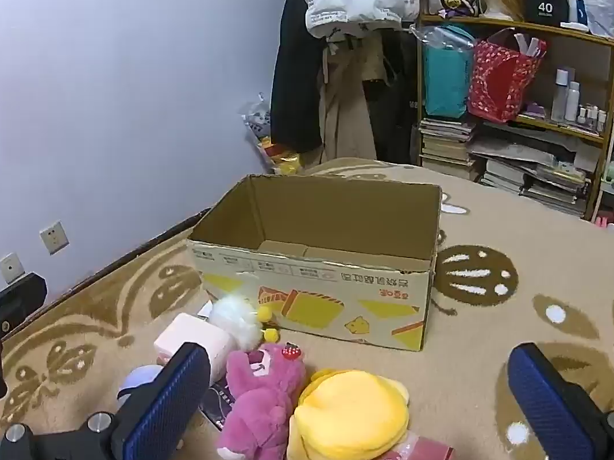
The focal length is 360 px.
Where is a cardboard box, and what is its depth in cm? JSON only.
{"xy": [262, 228], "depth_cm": 48.0}
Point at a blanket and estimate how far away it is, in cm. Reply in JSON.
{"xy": [524, 257], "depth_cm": 44.7}
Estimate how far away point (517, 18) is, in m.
0.909
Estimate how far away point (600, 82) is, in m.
0.970
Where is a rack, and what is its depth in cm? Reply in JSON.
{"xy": [591, 55], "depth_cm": 93.9}
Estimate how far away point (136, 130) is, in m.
1.000
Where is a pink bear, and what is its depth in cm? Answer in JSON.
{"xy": [266, 382], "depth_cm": 26.3}
